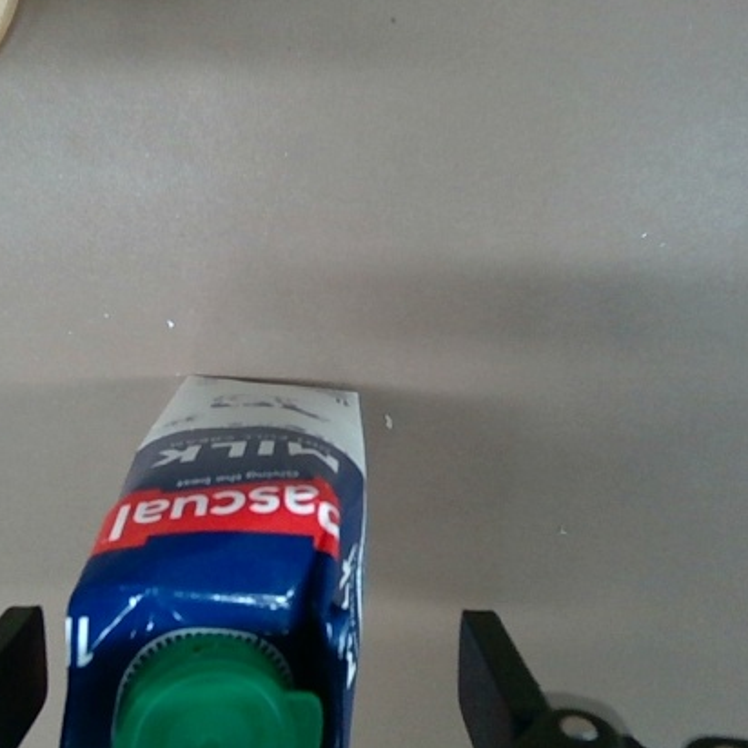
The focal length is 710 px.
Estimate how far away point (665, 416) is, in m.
0.305
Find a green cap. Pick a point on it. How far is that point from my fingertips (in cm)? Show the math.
Where the fingertips would meet: pixel (252, 651), depth ≈ 16.4 cm
Green cap: pixel (215, 736), depth ≈ 11.5 cm
Ahead = object depth - fingertip depth = 11.5 - 16.4 = -4.9 cm
Right of the fingertips ≈ -0.3 cm
Down from the fingertips ≈ -0.4 cm
Total distance = sqrt(ahead^2 + right^2 + down^2) = sqrt((-4.9)^2 + (-0.3)^2 + (-0.4)^2) = 4.9 cm
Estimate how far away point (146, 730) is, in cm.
11.4
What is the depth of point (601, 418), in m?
0.306
